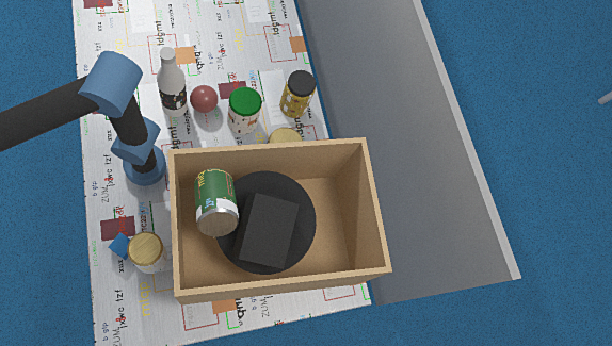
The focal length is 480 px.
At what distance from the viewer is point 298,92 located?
1058mm

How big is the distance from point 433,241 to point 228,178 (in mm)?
595

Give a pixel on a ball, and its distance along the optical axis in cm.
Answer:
(204, 99), 107.6 cm

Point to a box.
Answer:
(266, 230)

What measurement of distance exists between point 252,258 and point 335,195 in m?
0.325

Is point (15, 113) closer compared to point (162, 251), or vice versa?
point (15, 113)

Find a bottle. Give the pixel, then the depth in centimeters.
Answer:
(172, 84), 97.7 centimeters

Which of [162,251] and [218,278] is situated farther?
[218,278]

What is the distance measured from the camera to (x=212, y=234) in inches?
33.46

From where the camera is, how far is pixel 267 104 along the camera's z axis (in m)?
1.172

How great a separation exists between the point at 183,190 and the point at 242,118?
0.208 m

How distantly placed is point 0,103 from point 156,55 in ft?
2.903

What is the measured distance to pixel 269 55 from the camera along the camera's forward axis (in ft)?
3.997

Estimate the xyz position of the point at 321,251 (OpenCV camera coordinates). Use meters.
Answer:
(0.033, 0.175, 1.077)

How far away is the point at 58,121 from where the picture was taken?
0.696 metres

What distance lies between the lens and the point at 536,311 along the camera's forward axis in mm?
1798

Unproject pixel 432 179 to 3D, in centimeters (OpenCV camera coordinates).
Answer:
(30.5, 1.5, 118.0)

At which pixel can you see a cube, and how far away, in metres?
(119, 246), 0.963 metres

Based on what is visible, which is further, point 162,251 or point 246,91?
point 246,91

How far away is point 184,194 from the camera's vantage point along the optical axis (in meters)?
1.058

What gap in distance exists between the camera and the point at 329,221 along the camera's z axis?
43.44 inches
